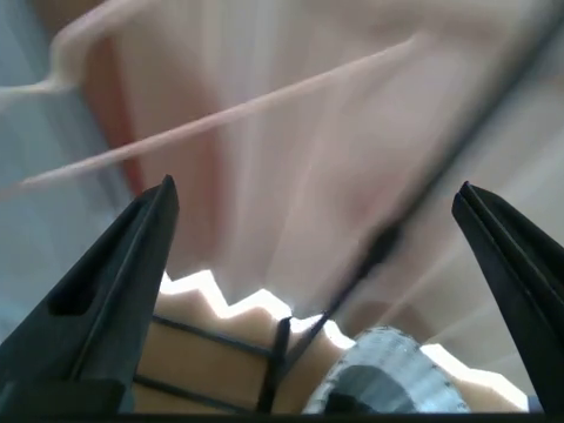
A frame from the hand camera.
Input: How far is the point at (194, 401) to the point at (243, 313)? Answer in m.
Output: 0.255 meters
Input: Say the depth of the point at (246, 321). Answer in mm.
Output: 1079 millimeters
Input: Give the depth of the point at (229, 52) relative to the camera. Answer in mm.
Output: 521 millimeters
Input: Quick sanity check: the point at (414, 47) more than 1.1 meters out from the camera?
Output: no
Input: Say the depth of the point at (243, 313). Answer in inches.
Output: 42.9 inches
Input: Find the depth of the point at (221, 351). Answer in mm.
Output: 1028 millimeters
